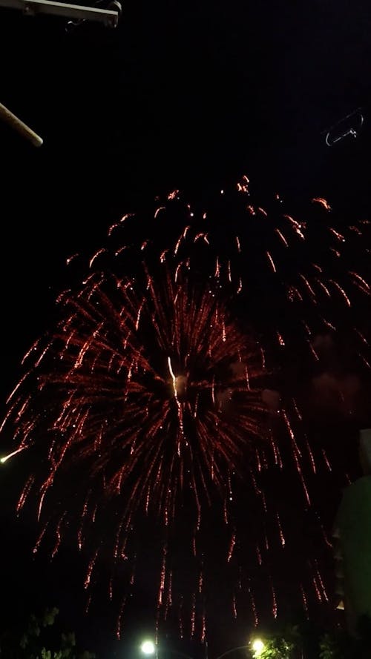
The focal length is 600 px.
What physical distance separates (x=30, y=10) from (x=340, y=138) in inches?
501

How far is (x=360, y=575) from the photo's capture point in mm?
25203

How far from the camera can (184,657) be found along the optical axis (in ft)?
79.7

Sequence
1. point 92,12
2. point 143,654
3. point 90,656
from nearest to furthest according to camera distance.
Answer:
point 92,12
point 90,656
point 143,654

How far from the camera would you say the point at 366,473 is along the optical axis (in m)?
28.7

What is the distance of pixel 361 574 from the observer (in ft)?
82.3

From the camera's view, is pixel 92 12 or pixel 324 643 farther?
pixel 324 643

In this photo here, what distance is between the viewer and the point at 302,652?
19500 millimetres

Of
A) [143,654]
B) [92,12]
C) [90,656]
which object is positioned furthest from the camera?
[143,654]

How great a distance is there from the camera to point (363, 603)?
2475 cm

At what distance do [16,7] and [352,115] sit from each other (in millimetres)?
12910

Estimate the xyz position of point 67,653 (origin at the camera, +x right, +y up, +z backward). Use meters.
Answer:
(-3.33, -9.18, -17.02)

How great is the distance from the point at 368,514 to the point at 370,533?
78cm

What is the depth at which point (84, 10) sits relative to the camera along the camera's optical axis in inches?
162

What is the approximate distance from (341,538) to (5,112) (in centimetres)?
2742

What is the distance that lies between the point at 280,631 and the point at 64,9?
21.3m

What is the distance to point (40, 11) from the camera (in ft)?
13.4

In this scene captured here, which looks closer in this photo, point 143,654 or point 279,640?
point 279,640

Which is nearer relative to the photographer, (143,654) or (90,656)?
(90,656)

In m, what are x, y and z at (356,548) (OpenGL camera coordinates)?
(7.32, -9.40, -25.72)

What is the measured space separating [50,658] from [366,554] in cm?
1409

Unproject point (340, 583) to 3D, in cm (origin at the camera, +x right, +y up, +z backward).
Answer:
(823, -1348, -3181)

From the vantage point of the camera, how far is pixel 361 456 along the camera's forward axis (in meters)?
29.1
